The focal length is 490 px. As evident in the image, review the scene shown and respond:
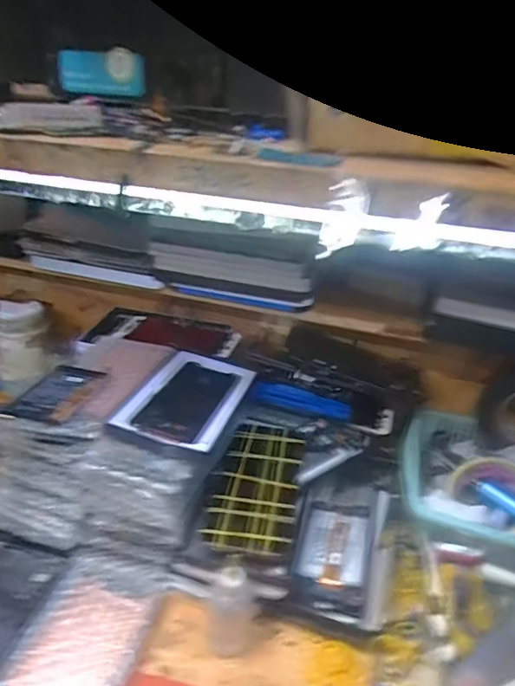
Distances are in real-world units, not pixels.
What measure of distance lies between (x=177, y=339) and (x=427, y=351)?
307 mm

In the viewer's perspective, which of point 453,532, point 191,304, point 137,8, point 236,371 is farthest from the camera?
point 191,304

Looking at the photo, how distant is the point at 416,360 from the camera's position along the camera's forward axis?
62.1 cm

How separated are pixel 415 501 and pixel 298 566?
13.7 cm

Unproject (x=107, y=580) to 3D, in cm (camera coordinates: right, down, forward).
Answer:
(-13.4, 21.3, 44.2)

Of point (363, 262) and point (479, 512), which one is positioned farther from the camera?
point (363, 262)

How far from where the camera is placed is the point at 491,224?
211mm

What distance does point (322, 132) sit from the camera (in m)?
0.267

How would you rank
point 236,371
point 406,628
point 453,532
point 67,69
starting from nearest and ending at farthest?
point 67,69 → point 406,628 → point 453,532 → point 236,371

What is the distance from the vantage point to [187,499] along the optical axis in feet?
1.467

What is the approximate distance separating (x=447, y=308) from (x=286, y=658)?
1.156ft

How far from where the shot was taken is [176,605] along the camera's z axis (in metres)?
0.457

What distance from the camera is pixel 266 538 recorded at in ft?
1.373

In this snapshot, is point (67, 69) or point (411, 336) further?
point (411, 336)

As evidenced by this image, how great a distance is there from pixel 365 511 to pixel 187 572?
19.4cm

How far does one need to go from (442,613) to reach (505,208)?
14.97 inches

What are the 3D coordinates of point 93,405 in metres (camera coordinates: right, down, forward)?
(-0.157, 0.060, 0.473)

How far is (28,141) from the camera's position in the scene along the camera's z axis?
0.815 ft

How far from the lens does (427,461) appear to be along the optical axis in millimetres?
609

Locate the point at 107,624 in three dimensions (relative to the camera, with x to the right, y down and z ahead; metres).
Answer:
(-0.123, 0.231, 0.407)

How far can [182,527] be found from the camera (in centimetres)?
44.3

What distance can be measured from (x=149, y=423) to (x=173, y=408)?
0.043m

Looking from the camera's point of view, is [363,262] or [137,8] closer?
[137,8]
